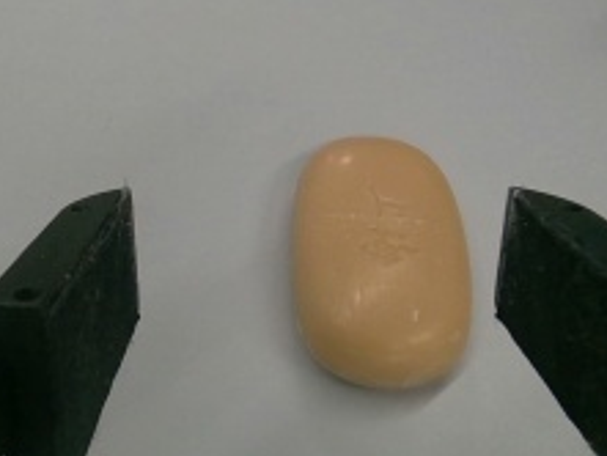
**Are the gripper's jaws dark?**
Yes, both of the gripper's jaws are dark.

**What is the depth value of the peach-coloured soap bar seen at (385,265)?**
188 mm

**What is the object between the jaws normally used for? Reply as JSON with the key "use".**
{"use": "washing hands or body"}

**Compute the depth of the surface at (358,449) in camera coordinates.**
181 mm

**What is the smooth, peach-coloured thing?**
It is a bar of soap.

